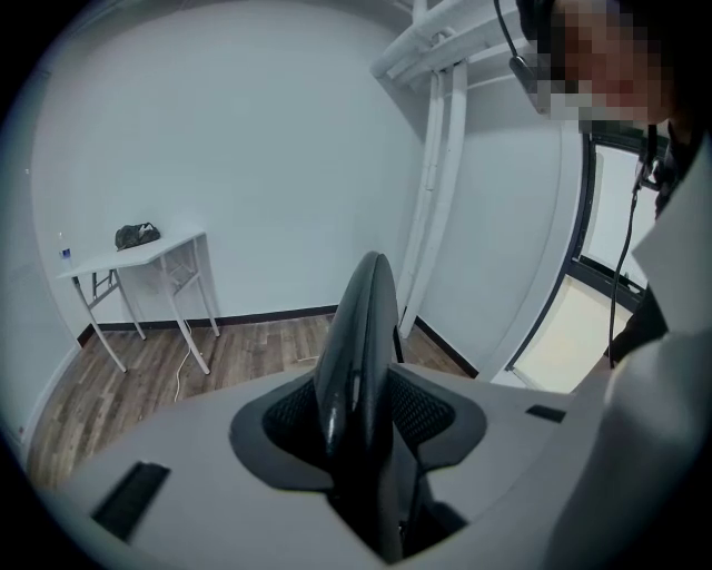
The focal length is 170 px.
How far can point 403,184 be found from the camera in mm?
1228

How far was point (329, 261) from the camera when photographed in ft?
4.26

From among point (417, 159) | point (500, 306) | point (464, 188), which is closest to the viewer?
point (500, 306)

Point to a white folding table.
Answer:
(142, 254)

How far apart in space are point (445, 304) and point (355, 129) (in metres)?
1.44

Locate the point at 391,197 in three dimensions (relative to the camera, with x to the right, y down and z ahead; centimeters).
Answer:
(27.7, -71.1, 124.7)

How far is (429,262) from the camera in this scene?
104.2cm

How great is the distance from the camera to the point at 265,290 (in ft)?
3.94

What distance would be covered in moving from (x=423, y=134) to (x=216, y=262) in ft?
6.25

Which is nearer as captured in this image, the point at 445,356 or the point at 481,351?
the point at 481,351

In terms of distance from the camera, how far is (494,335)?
2.806 ft

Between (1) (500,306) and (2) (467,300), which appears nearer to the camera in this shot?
(1) (500,306)

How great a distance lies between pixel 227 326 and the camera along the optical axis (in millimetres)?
1157

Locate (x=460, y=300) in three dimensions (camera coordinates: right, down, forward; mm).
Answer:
(733, 101, 1081)

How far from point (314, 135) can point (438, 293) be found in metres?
1.44

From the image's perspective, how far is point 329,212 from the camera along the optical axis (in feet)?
3.71

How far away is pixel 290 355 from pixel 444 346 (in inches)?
45.80

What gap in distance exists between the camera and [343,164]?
39.74 inches
